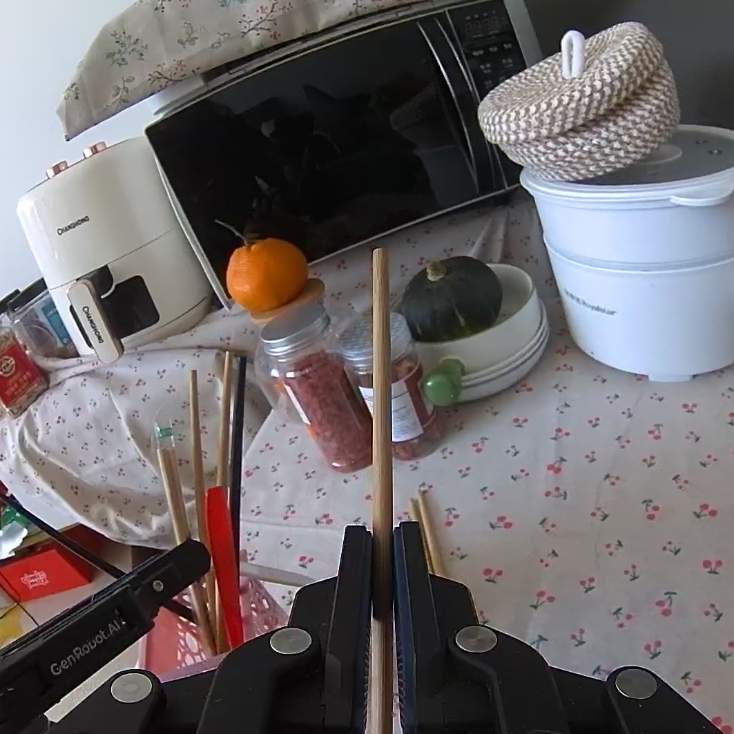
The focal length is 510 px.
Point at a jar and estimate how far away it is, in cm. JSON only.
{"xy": [302, 362], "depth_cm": 41.0}
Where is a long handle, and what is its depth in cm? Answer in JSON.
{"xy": [382, 726], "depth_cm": 10.9}
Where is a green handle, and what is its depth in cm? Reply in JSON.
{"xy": [443, 383], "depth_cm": 41.4}
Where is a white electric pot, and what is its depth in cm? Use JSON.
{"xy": [670, 277], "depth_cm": 33.7}
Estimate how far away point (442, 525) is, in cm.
38.3
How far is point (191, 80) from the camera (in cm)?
45.4
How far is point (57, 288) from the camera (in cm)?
62.5
